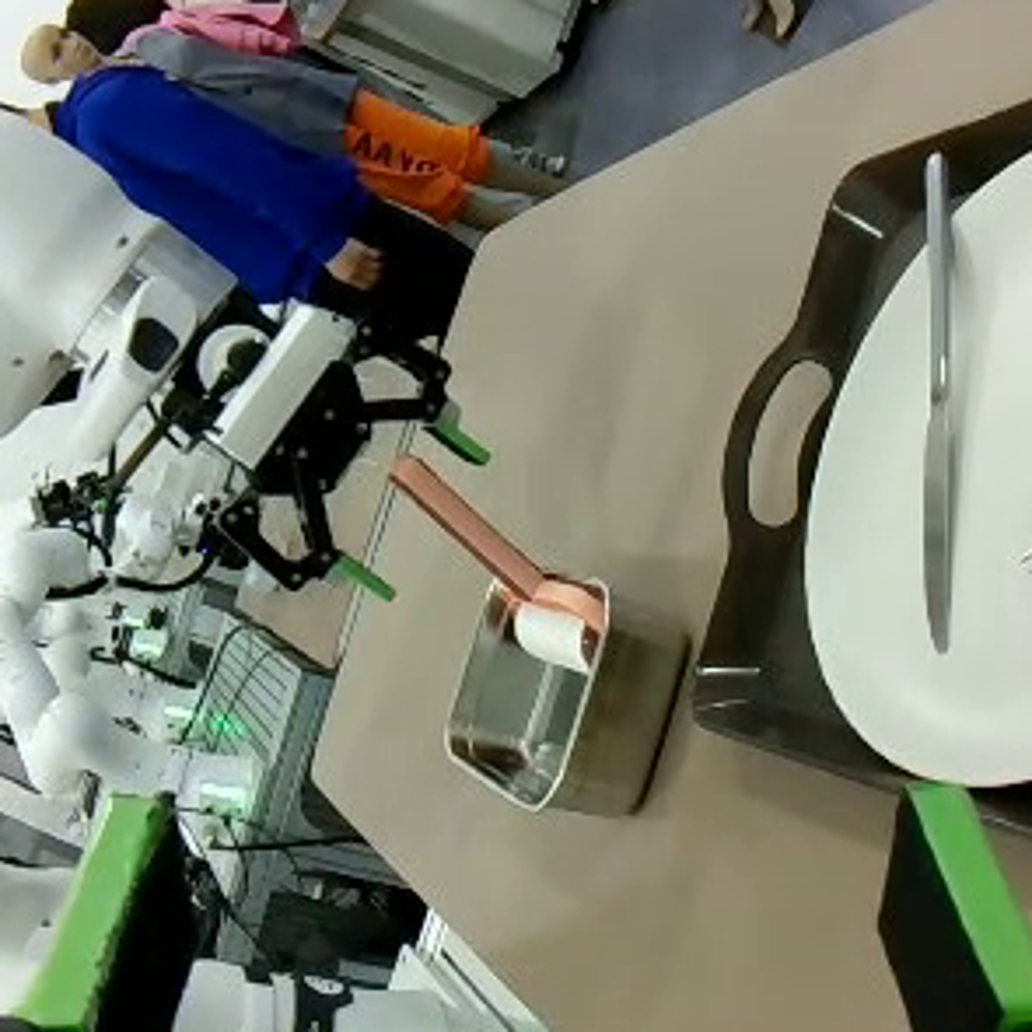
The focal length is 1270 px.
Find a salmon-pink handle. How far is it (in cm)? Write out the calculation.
Location: (502, 557)
Edge pixels: (397, 462), (537, 590)
Size in pixels = √((537 − 397)² + (590 − 462)²) = 190 px
Real size ≈ 10.5 cm
Distance = focal length × real size ÷ size in pixels = 1270 × 10.5 ÷ 190 = 70.2 cm
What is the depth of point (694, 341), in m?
0.783
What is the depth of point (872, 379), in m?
0.553
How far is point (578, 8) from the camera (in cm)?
411.8
